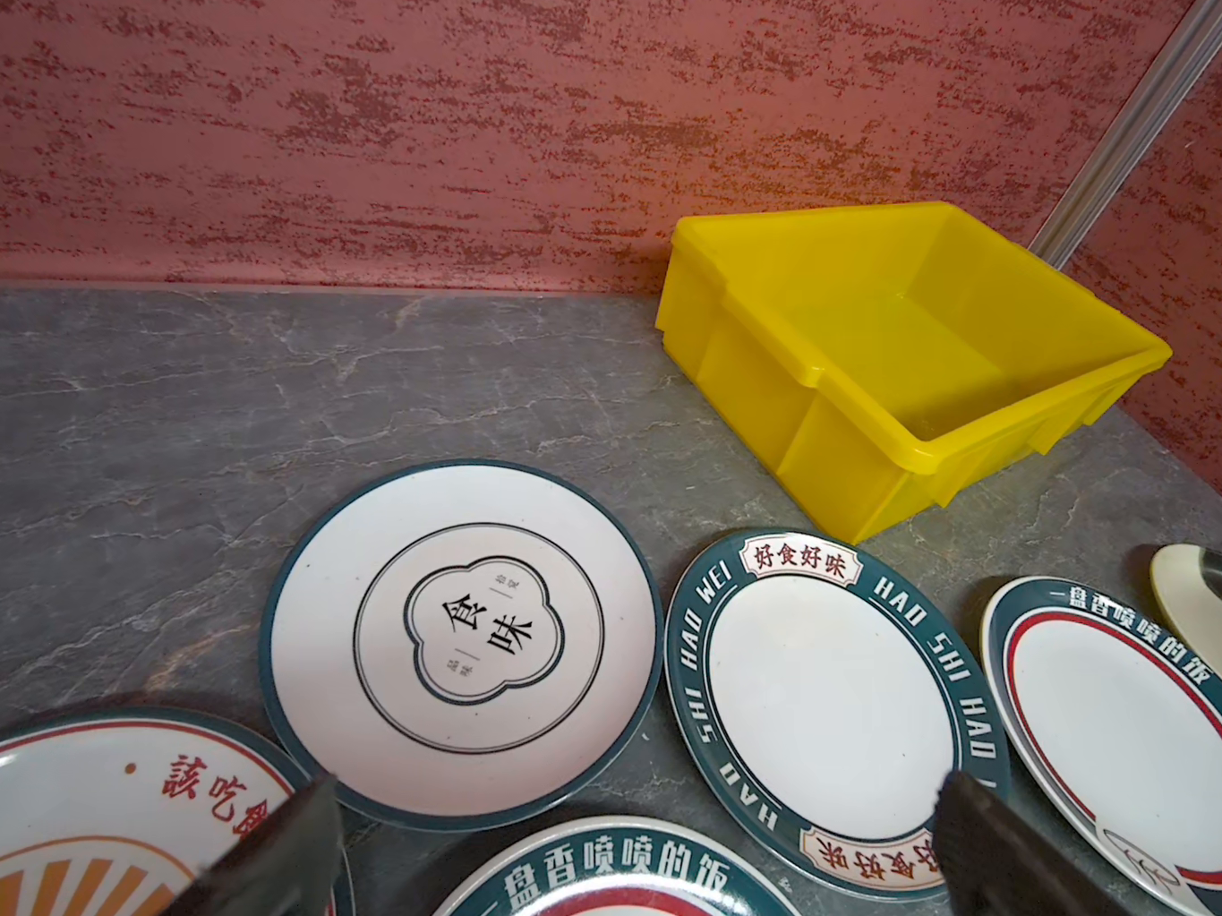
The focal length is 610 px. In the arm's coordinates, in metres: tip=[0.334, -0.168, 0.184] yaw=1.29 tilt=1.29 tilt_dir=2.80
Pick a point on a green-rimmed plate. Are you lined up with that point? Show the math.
Green-rimmed plate: at (824, 679)
Spot straight below the gripper: below the picture
Gap right in the picture ≈ 0.144 m
Gap up in the picture ≈ 0.128 m
Picture right, in the arm's axes = (cos(yaw), sin(yaw)) = (cos(1.29), sin(1.29)) = (0.277, 0.961)
Picture up, in the arm's axes = (-sin(yaw), cos(yaw)) = (-0.961, 0.277)
Move = gap right × picture right + gap up × picture up = 0.144 × (0.277, 0.961) + 0.128 × (-0.961, 0.277) = (-0.083, 0.174) m
Goal = tip + move = (0.334, -0.168) + (-0.083, 0.174) = (0.251, 0.006) m
Distance to move = √((-0.083)² + 0.174²) = 0.193 m
Lined up (within 0.02 m)? 0.193 ≥ 0.02, so no
